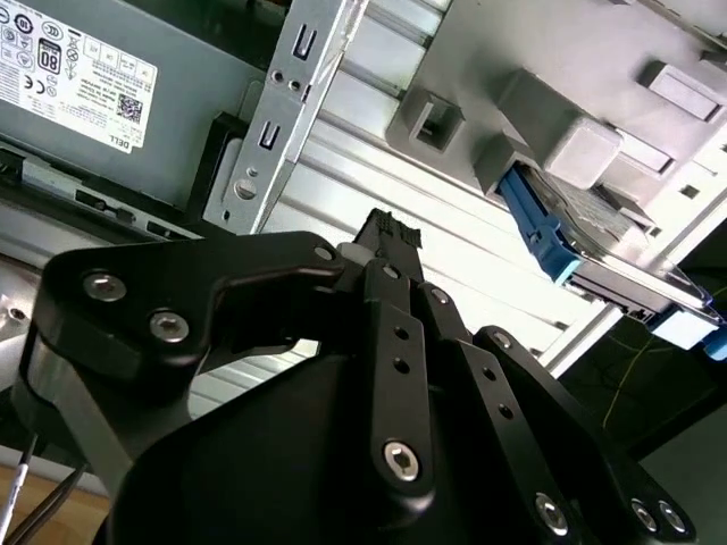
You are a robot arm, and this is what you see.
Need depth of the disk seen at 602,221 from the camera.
274 millimetres.
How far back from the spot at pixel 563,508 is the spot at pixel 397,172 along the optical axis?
298 millimetres.
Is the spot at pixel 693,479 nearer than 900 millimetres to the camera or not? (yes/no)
No.
